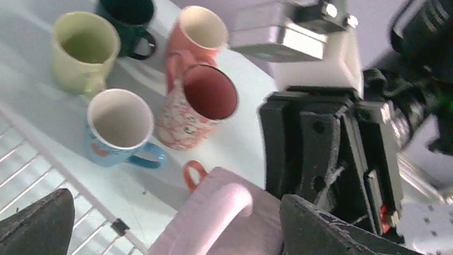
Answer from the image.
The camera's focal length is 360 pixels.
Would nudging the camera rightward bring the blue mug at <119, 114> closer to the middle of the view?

no

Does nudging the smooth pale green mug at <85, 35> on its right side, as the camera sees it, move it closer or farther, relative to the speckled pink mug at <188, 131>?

farther

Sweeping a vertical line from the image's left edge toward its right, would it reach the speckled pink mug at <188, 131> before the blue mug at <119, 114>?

no

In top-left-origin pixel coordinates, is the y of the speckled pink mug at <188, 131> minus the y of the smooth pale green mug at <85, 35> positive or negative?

positive

